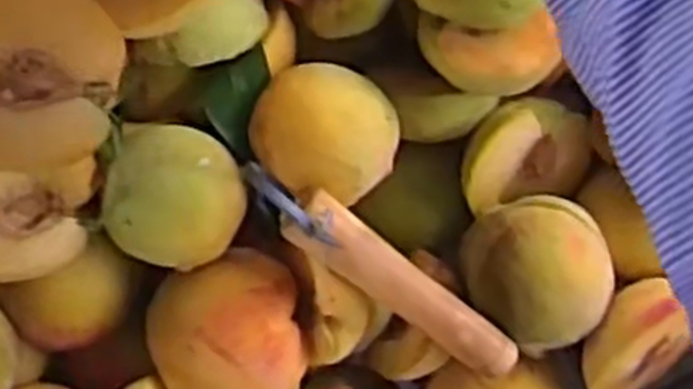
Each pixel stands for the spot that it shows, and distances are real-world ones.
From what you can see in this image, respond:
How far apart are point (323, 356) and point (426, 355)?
45 millimetres

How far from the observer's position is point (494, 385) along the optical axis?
1.482 ft

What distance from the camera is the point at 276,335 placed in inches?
16.71

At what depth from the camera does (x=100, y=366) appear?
45.8 cm

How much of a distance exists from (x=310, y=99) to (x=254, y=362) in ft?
0.354

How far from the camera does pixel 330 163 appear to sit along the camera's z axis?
1.382ft

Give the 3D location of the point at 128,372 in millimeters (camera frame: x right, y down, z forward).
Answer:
(-95, 78, 459)

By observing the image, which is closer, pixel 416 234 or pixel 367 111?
pixel 367 111

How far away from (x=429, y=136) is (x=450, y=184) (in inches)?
0.97

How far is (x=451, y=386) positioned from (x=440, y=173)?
0.095 metres

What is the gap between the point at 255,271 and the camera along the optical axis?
43.6 cm

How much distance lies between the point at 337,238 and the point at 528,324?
0.312 feet

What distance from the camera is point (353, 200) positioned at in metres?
0.430

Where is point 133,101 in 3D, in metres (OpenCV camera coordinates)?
(-0.083, -0.035, 0.413)

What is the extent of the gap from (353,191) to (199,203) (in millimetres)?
62

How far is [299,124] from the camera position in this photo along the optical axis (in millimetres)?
417

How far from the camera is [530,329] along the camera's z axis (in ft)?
1.444

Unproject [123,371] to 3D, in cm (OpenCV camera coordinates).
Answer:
(-9.8, 7.8, 45.9)

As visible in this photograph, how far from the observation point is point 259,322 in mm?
425
